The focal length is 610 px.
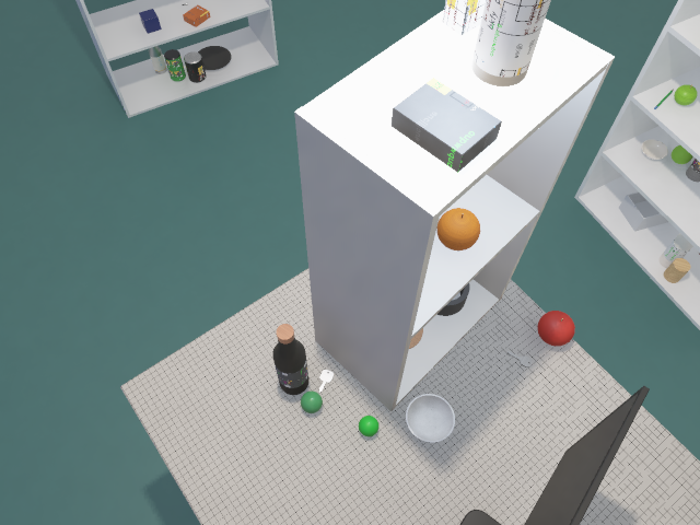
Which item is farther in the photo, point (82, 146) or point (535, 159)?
point (82, 146)

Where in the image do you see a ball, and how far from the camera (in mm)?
(369, 426), 1137 mm

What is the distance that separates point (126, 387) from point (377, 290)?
2.077 feet

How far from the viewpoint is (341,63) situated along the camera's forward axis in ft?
8.878

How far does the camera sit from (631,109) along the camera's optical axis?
194.4cm

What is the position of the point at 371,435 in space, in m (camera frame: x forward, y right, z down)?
(1.145, 0.040, 0.328)

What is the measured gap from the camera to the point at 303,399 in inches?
45.82

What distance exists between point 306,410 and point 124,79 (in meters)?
2.024

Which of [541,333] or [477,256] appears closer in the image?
[477,256]

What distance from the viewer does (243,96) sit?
2590 millimetres

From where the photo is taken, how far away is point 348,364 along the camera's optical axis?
120.3 cm

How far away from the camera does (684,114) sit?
1.836 meters

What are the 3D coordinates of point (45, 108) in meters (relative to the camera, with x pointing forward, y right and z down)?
(2.539, -1.278, -0.645)

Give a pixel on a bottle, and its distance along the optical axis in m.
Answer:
(290, 361), 1.078 m

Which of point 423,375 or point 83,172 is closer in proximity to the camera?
point 423,375

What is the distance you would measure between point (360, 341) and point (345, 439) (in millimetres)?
225

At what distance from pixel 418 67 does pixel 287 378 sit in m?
0.628

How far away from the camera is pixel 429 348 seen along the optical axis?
125.0 centimetres

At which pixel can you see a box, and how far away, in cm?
[445,124], 66.9 cm

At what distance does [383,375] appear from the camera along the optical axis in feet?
3.566
